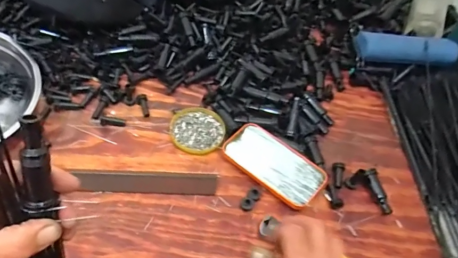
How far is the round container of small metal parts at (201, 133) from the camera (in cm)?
56.6
